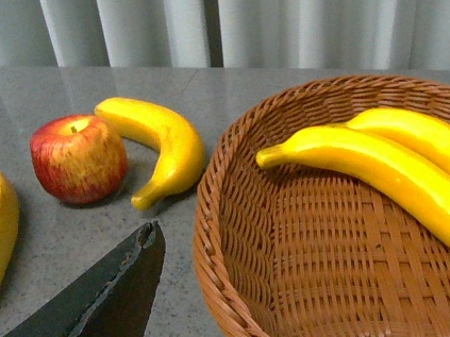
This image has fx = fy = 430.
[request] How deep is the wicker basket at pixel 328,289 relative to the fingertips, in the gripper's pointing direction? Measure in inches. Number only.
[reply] 4.3
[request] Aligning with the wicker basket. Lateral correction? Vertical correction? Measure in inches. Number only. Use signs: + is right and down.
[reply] (+0.7, +6.0)
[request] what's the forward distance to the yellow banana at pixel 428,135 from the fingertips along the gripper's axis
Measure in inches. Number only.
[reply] 9.4
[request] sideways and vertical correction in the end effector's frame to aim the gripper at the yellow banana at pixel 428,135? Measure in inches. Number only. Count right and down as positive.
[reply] (+4.4, +4.4)
